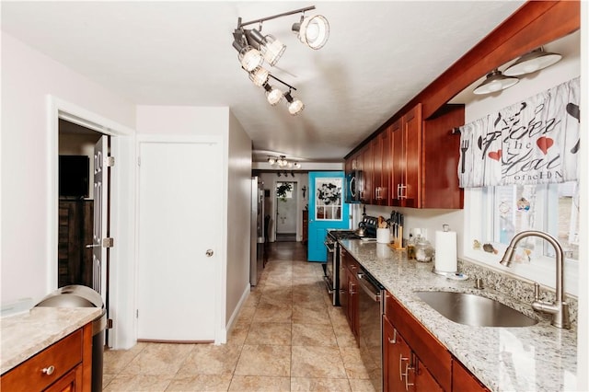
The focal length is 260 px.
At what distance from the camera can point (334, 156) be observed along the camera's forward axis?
5.80 metres

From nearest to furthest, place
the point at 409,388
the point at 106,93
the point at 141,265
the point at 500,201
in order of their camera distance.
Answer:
the point at 409,388 < the point at 500,201 < the point at 106,93 < the point at 141,265

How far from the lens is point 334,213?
6.48 m

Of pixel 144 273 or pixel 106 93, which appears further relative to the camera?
pixel 144 273

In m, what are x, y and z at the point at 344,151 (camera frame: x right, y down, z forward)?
(0.96, -0.86, 5.06)

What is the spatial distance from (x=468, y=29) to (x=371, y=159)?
2187 mm

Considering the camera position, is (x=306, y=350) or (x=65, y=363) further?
(x=306, y=350)

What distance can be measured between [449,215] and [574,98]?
1277 millimetres

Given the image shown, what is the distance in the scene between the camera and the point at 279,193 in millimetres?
9961

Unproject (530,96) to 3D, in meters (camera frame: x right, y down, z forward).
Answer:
(1.34, -0.57, 1.50)

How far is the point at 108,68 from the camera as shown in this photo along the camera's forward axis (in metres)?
1.88

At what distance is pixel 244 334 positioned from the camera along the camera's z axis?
9.41 ft

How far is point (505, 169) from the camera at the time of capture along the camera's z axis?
62.4 inches

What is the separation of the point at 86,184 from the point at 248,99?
2.27 metres

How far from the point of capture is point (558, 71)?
1.33 m

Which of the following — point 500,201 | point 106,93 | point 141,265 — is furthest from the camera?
point 141,265

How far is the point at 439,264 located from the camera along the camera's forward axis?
80.2 inches

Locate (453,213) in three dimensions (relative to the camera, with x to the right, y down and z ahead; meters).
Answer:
(1.35, 0.14, 2.24)

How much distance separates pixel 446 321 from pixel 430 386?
11.6 inches

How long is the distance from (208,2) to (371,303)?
6.96 ft

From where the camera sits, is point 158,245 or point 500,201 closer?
point 500,201

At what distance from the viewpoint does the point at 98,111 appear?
216cm

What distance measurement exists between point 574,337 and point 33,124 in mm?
2965
